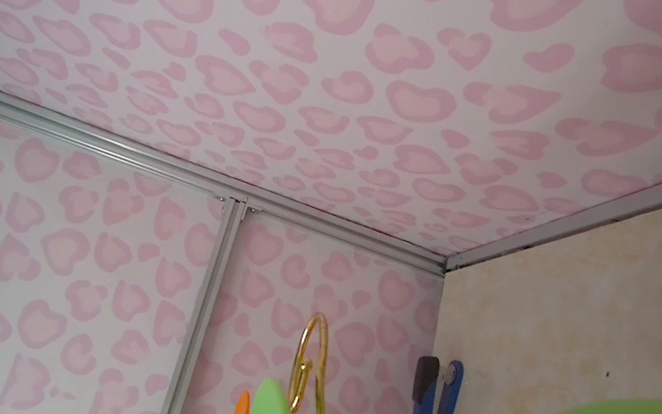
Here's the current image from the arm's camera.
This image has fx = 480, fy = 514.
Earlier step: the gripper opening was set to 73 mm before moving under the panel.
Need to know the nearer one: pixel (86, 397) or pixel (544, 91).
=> pixel (544, 91)
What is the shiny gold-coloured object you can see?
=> A curved metal hook
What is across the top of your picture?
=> A panel with a pink blotchy pattern
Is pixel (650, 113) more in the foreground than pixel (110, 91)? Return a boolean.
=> true
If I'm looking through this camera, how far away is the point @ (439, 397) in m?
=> 0.726m
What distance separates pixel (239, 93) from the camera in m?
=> 0.592m
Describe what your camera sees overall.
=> The view is filled mostly by white panels with a pink, heart-like blotch pattern, joined by metallic strips. A beige mottled surface is on the right. Along the bottom edge are a gold-coloured metal hook, orange and green tips, and some dark and blue handle-like objects.
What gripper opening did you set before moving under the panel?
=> The gripper opening was set to 73 mm.
